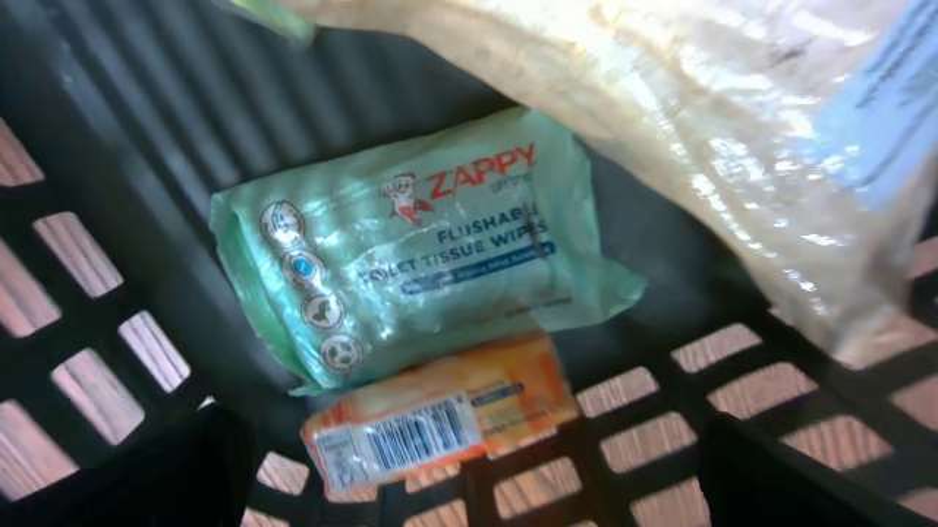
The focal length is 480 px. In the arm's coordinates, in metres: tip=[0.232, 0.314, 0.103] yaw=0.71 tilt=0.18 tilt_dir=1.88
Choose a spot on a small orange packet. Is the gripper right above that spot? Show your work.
Small orange packet: pixel (466, 407)
Spot straight below the gripper: (454, 315)
Offset right in the picture: about 0.002 m
Offset up in the picture: about -0.015 m
Picture right, in the arm's axes = (cos(yaw), sin(yaw)) = (cos(0.71), sin(0.71)) = (0.758, 0.652)
Picture up, in the arm's axes = (-sin(yaw), cos(yaw)) = (-0.652, 0.758)
Move = offset right * picture right + offset up * picture up = 0.002 * (0.758, 0.652) + (-0.015) * (-0.652, 0.758) = (0.011, -0.010) m
Goal = tip + move = (0.232, 0.314) + (0.011, -0.010) = (0.243, 0.304) m
Distance to move = sqrt(0.011^2 + (-0.010)^2) = 0.015 m
Lined up (within 0.02 m)? 0.015 < 0.02, so yes
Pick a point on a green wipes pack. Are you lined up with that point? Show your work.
Green wipes pack: pixel (408, 251)
Spot straight below the gripper: (454, 315)
Offset right in the picture: about -0.014 m
Offset up in the picture: about 0.022 m
Picture right, in the arm's axes = (cos(yaw), sin(yaw)) = (cos(0.71), sin(0.71)) = (0.758, 0.652)
Picture up, in the arm's axes = (-sin(yaw), cos(yaw)) = (-0.652, 0.758)
Move = offset right * picture right + offset up * picture up = -0.014 * (0.758, 0.652) + 0.022 * (-0.652, 0.758) = (-0.025, 0.008) m
Goal = tip + move = (0.232, 0.314) + (-0.025, 0.008) = (0.207, 0.322) m
Distance to move = sqrt((-0.025)^2 + 0.008^2) = 0.026 m
Lined up (within 0.02 m)? 0.026 >= 0.02, so no
